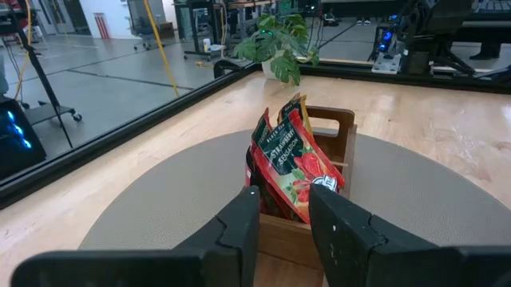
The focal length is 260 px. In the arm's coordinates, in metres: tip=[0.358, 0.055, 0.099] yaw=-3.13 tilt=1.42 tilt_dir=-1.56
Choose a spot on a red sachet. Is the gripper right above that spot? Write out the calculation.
Red sachet: pixel (291, 159)
Spot straight below the gripper: below the picture
Error right in the picture ≈ 0.013 m
Error up in the picture ≈ 0.064 m
Picture right, in the arm's axes = (cos(yaw), sin(yaw)) = (cos(-3.13), sin(-3.13)) = (-1.000, -0.012)
Picture up, in the arm's axes = (-sin(yaw), cos(yaw)) = (0.012, -1.000)
Move = error right × picture right + error up × picture up = 0.013 × (-1.000, -0.012) + 0.064 × (0.012, -1.000) = (-0.012, -0.064) m
Target = tip + move = (0.358, 0.055) + (-0.012, -0.064) = (0.346, -0.009) m
Distance to move = √((-0.012)² + (-0.064)²) = 0.065 m
Lined up (within 0.02 m)? 0.065 ≥ 0.02, so no
